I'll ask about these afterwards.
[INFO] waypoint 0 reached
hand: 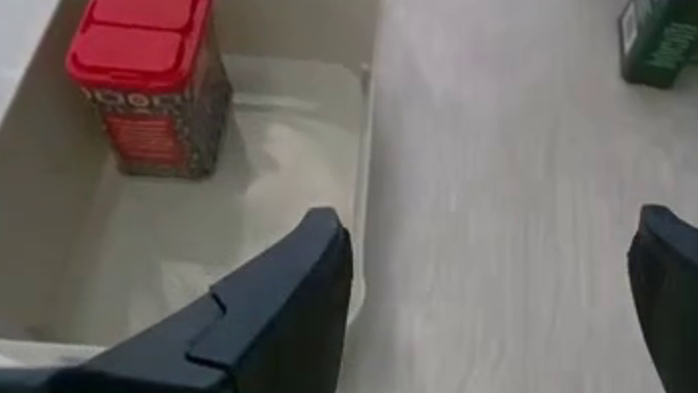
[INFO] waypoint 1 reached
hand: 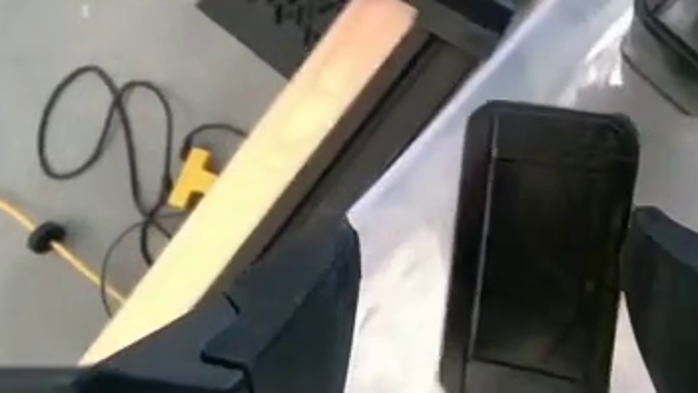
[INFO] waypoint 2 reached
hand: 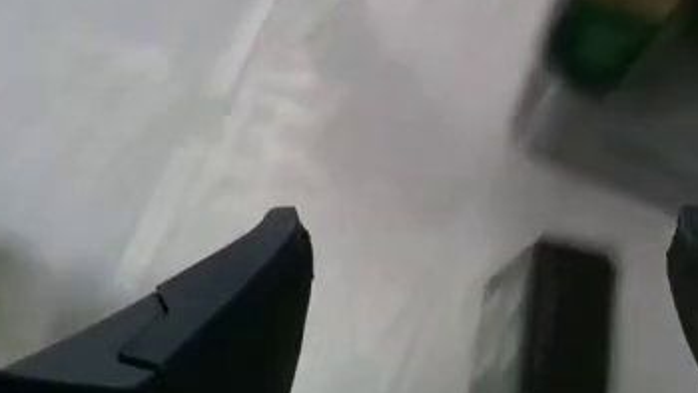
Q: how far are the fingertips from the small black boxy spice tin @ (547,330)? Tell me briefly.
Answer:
About 4.5 inches.
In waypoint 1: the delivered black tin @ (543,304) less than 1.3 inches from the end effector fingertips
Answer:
Yes
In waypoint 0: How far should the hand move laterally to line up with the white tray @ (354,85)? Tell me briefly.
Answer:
Roughly 2.1 inches left.
